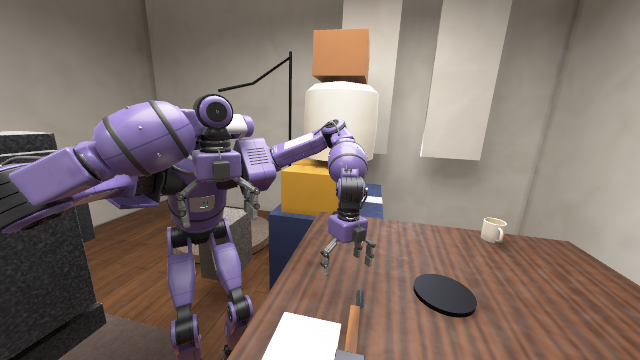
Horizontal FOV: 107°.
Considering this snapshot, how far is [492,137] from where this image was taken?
2.540 metres

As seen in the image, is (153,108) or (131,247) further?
(131,247)

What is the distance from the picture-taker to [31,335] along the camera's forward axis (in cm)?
70.3

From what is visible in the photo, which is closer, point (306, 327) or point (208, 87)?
point (306, 327)

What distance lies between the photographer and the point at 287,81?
287.7cm

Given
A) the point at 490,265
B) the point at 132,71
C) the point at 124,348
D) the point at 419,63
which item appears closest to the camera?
the point at 490,265

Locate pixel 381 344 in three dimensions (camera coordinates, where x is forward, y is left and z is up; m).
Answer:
(0.593, -0.152, -0.406)

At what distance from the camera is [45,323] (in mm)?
732

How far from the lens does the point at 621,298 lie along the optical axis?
0.789 m

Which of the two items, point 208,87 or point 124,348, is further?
point 208,87

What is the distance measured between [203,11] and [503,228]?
365.9 centimetres

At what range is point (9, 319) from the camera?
65.6cm

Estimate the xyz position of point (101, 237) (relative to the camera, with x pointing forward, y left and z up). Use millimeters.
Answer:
(2485, 2257, -594)

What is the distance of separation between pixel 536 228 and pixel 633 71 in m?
1.458

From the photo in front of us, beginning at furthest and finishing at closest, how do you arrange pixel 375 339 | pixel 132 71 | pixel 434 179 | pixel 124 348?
pixel 132 71
pixel 434 179
pixel 124 348
pixel 375 339

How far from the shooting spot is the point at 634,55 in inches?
64.35

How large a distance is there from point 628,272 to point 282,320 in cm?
228.5

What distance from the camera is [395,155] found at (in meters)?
2.800

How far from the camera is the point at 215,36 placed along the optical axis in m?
2.943

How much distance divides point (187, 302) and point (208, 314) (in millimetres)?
747

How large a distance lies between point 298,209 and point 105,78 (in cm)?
282.6

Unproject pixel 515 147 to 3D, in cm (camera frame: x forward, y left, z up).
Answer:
(251.4, -204.4, 34.0)

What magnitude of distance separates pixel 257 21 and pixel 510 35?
2.638m
